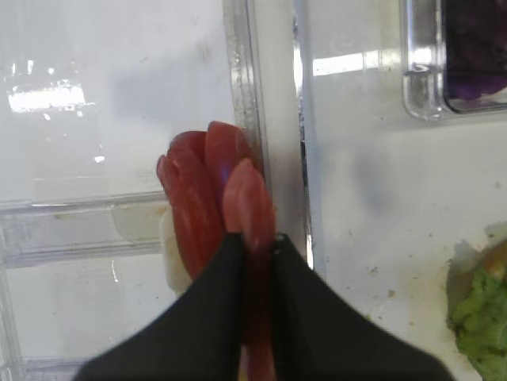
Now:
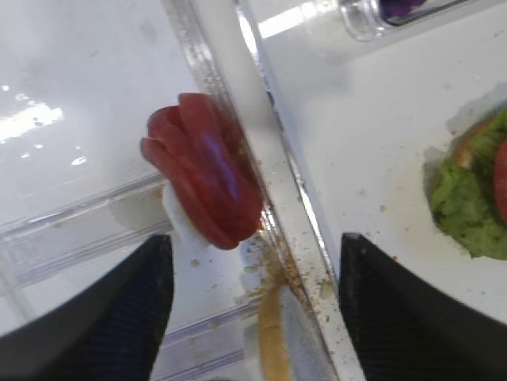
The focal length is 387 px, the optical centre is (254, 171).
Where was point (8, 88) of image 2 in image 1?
[53, 71]
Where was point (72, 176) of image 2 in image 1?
[86, 172]
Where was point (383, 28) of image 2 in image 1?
[442, 110]
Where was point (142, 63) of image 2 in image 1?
[186, 80]
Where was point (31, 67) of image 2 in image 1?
[79, 57]
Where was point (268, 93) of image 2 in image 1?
[302, 143]
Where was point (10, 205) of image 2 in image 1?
[20, 183]
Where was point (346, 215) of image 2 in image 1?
[352, 292]
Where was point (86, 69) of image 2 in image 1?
[131, 73]
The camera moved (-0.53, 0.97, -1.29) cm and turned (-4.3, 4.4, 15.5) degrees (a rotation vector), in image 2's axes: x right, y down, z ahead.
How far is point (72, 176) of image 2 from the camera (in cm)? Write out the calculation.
Match in image 1: (86, 172)
Lens distortion: small
Without the rotation = (86, 172) rotated by (4.3, -4.4, -15.5) degrees = (53, 193)
Parallax in x = 53 - 72 = -19 px
Pixels from centre = 53 - 254 = -201 px
Depth = (focal length × move right - pixels from centre × move ahead) / parallax = (387 × (-0.53) - (-201) × (-1.29)) / (-19) = (-205.11 - 259.29) / (-19) = -464.4 / (-19) = 24.4 cm
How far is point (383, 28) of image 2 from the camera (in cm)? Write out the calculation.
Match in image 1: (442, 110)
Lens distortion: small
Without the rotation = (442, 110) rotated by (4.3, -4.4, -15.5) degrees = (384, 39)
Parallax in y = 39 - 28 = 11 px
Pixels from centre = 39 - 171 = -132 px
Depth = (focal length × move down - pixels from centre × move ahead) / parallax = (387 × 0.97 - (-132) × (-1.29)) / 11 = (375.39 - 170.28) / 11 = 205.11 / 11 = 18.6 cm
